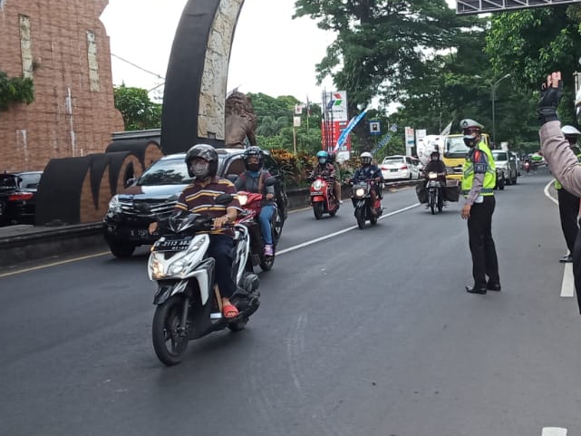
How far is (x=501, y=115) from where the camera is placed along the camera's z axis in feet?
224

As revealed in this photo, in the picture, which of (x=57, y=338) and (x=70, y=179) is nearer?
(x=57, y=338)

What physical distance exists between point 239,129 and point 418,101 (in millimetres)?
21531

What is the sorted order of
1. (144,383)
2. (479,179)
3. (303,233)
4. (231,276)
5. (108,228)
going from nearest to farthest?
(144,383) < (231,276) < (479,179) < (108,228) < (303,233)

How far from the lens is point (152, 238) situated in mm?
14116

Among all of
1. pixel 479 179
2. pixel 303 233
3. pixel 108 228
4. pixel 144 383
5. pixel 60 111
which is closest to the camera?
pixel 144 383

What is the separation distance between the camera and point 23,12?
32530 mm

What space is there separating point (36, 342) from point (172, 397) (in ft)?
8.18

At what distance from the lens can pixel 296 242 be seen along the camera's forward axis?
55.0ft

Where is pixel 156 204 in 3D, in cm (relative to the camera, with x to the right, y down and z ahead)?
(-207, -22, 1487)

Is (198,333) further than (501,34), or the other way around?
(501,34)

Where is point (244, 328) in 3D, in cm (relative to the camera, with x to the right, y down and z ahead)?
(-41, 100, 868)

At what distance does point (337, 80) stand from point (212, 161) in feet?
145

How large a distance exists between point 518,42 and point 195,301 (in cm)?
3742

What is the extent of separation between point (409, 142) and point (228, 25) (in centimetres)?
4169

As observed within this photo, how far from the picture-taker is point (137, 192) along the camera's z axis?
1526 cm

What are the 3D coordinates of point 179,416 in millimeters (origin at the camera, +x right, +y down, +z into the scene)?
(-670, 1205, 5875)

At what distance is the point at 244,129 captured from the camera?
108 feet

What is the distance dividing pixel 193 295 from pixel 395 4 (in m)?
45.3

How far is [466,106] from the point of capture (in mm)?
57274

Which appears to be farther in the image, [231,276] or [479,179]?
[479,179]

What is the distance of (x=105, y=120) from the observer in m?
37.6

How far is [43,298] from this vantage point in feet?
36.4
